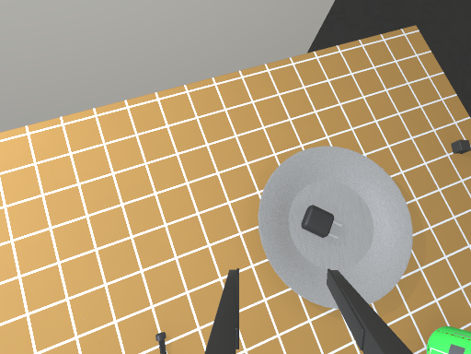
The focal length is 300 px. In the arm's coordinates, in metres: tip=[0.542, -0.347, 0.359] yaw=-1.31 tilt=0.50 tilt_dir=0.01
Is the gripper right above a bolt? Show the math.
Bolt: pixel (161, 342)
Going straight down, the gripper lands at: (219, 265)
Error right in the image ≈ -0.071 m
Error up in the image ≈ -0.092 m
Image right, in the arm's axes = (cos(yaw), sin(yaw)) = (cos(-1.31), sin(-1.31)) = (0.258, -0.966)
Image up, in the arm's axes = (-sin(yaw), cos(yaw)) = (0.966, 0.258)
Move = error right × image right + error up × image up = -0.071 × (0.258, -0.966) + (-0.092) × (0.966, 0.258) = (-0.107, 0.045) m
New position = tip + move = (0.542, -0.347) + (-0.107, 0.045) = (0.435, -0.302) m
Distance to move = √((-0.107)² + 0.045²) = 0.116 m
Lined up (within 0.02 m)? 0.116 ≥ 0.02, so no
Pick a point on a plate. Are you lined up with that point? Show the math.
Plate: pixel (354, 206)
Going straight down, the gripper lands at: (219, 265)
Error right in the image ≈ 0.205 m
Error up in the image ≈ 0.088 m
Image right, in the arm's axes = (cos(yaw), sin(yaw)) = (cos(-1.31), sin(-1.31)) = (0.258, -0.966)
Image up, in the arm's axes = (-sin(yaw), cos(yaw)) = (0.966, 0.258)
Move = error right × image right + error up × image up = 0.205 × (0.258, -0.966) + 0.088 × (0.966, 0.258) = (0.138, -0.175) m
New position = tip + move = (0.542, -0.347) + (0.138, -0.175) = (0.680, -0.522) m
Distance to move = √(0.138² + (-0.175)²) = 0.223 m
Lined up (within 0.02 m)? 0.223 ≥ 0.02, so no
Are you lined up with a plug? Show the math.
Plug: pixel (318, 221)
Going straight down, the gripper lands at: (219, 265)
Error right in the image ≈ 0.136 m
Error up in the image ≈ 0.060 m
Image right, in the arm's axes = (cos(yaw), sin(yaw)) = (cos(-1.31), sin(-1.31)) = (0.258, -0.966)
Image up, in the arm's axes = (-sin(yaw), cos(yaw)) = (0.966, 0.258)
Move = error right × image right + error up × image up = 0.136 × (0.258, -0.966) + 0.060 × (0.966, 0.258) = (0.093, -0.116) m
New position = tip + move = (0.542, -0.347) + (0.093, -0.116) = (0.635, -0.463) m
Distance to move = √(0.093² + (-0.116)²) = 0.149 m
Lined up (within 0.02 m)? 0.149 ≥ 0.02, so no
